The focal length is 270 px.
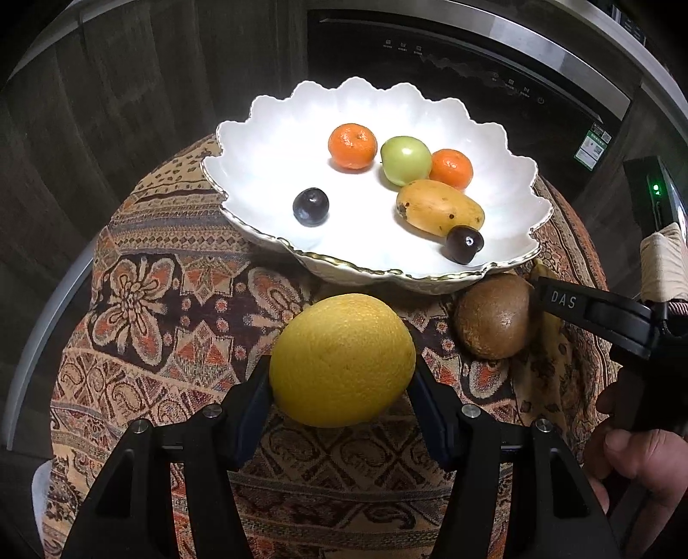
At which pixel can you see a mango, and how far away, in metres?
(439,207), 0.177 metres

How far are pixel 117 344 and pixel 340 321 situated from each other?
18.3 centimetres

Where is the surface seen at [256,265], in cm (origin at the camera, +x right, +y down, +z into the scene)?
(-6.3, -2.0, 19.0)

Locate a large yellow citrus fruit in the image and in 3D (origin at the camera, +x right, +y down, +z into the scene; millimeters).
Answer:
[342,359], at (1, 23, 89)

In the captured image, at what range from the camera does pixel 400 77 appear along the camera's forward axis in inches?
13.75

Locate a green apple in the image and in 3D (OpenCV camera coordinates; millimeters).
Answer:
[405,160], at (55, -111, 200)

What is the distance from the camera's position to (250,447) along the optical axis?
0.235 feet

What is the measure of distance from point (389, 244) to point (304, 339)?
0.426 ft

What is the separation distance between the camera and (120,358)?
0.143 metres

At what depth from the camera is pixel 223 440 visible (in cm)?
6.5

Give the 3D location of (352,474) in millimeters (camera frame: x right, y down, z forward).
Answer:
(7, 103, 124)

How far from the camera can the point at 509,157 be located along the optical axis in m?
0.199

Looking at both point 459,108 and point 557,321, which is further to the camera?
point 459,108

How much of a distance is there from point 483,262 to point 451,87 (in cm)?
37.5

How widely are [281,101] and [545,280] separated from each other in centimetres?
28.6

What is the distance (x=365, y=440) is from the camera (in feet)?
0.443

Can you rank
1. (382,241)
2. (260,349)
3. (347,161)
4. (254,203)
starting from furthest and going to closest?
(347,161), (382,241), (254,203), (260,349)

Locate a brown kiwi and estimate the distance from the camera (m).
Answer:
(495, 316), 0.137 m

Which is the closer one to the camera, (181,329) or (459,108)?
(181,329)

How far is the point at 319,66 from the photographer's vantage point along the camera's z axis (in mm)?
393

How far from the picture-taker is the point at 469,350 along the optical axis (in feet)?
0.492

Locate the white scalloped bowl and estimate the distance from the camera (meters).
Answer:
(267, 164), 0.215 meters
